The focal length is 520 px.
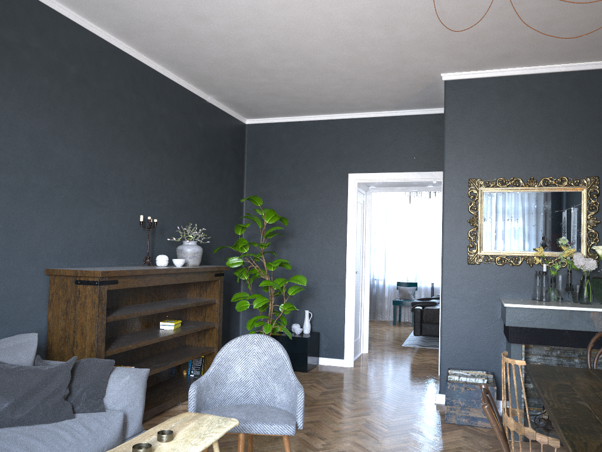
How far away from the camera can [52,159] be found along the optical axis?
141 inches

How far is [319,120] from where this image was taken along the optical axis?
6.37 m

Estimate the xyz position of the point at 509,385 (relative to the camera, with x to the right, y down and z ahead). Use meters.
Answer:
(0.99, 0.72, 2.47)

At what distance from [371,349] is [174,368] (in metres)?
3.18

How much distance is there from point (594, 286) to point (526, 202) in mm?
877

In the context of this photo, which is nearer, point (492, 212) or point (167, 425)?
point (167, 425)

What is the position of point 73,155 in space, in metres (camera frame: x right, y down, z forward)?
(-1.65, -0.57, 3.78)

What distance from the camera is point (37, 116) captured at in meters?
3.46

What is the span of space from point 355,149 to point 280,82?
144 centimetres

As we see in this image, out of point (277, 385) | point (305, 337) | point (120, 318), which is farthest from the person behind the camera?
point (305, 337)

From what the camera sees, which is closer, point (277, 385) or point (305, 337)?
point (277, 385)

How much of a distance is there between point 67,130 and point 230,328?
3.31 meters

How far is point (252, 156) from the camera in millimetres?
6626

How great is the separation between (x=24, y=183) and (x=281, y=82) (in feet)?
8.74

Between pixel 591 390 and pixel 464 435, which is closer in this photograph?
pixel 591 390

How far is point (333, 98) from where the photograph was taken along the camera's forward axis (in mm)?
5649

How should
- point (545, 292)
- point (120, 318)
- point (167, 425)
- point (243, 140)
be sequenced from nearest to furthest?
point (167, 425) → point (120, 318) → point (545, 292) → point (243, 140)

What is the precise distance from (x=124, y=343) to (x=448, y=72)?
11.9 feet

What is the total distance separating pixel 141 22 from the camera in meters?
3.87

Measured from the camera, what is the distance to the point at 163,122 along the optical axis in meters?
4.88

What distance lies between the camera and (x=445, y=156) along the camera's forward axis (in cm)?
479

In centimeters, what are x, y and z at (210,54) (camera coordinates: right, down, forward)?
(-77, -154, 447)

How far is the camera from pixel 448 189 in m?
4.77
